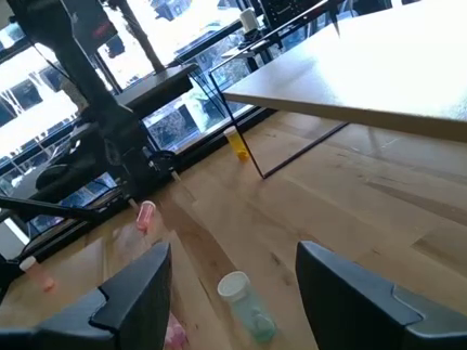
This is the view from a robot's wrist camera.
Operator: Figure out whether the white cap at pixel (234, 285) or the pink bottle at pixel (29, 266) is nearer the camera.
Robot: white cap
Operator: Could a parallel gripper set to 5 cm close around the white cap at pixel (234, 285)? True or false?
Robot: true
